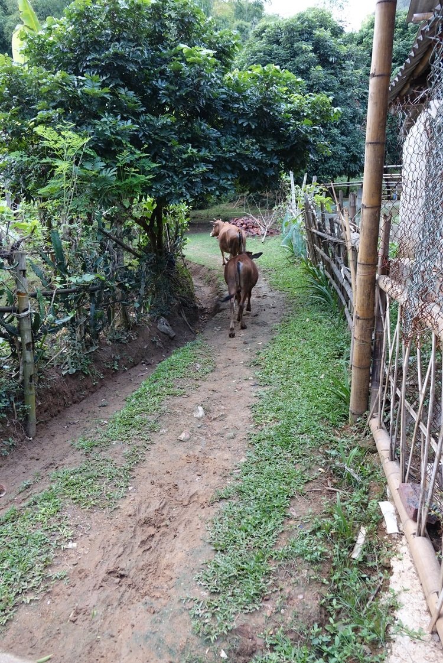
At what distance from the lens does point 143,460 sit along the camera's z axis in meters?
3.81

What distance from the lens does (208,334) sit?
7094 mm

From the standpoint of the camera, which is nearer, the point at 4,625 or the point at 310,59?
the point at 4,625

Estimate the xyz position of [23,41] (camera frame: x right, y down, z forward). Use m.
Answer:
(-2.70, -3.96, 5.95)

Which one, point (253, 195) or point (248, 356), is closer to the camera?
point (248, 356)

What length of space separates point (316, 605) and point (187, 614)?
717mm

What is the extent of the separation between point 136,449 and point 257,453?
1.09 m

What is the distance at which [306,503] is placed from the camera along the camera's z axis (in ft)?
10.3

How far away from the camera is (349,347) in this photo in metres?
5.17

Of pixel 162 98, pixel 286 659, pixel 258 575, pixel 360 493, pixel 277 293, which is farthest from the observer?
pixel 277 293

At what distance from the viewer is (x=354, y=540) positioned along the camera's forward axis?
276 cm

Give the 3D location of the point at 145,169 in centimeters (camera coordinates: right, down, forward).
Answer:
(-100, -212, 573)

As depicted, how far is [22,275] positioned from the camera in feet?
13.3

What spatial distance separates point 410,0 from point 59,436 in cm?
475

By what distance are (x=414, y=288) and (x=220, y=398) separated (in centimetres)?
281

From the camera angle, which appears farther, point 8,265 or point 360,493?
point 8,265

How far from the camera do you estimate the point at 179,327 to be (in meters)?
7.32

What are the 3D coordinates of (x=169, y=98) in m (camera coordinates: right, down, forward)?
(-0.70, -3.18, 5.94)

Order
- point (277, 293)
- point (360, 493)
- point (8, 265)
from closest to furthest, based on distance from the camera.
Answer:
point (360, 493) → point (8, 265) → point (277, 293)

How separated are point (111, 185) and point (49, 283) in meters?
1.47

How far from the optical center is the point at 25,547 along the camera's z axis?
2891mm

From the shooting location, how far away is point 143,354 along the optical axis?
6.12 m

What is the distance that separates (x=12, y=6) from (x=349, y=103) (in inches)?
594
